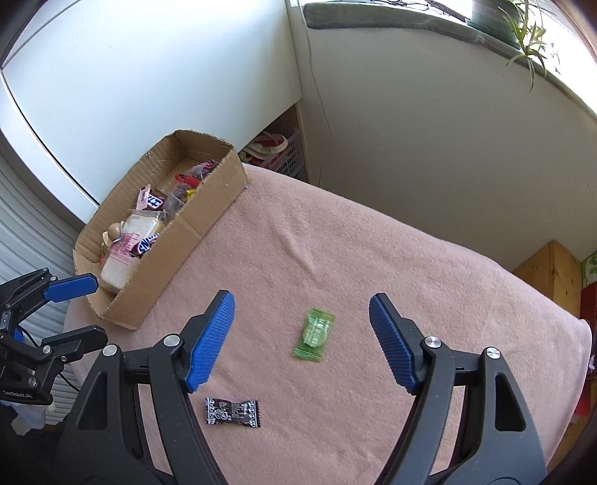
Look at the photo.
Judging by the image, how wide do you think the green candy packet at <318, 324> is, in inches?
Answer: 0.9
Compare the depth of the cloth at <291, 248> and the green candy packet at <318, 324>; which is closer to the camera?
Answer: green candy packet
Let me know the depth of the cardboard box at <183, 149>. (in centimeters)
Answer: 33.4
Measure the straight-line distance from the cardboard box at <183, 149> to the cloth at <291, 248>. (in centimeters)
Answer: 26.4
